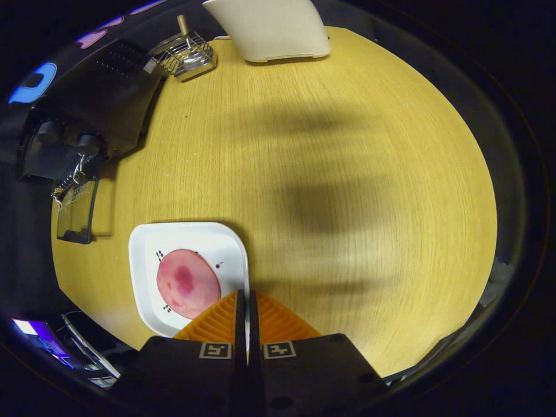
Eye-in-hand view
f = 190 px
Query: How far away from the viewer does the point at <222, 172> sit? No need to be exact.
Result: 18 centimeters
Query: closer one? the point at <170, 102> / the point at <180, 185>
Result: The point at <180, 185>
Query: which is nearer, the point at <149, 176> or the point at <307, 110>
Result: The point at <307, 110>
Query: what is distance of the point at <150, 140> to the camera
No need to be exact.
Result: 22 centimeters
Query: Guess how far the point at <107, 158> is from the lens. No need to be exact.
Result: 19 centimeters
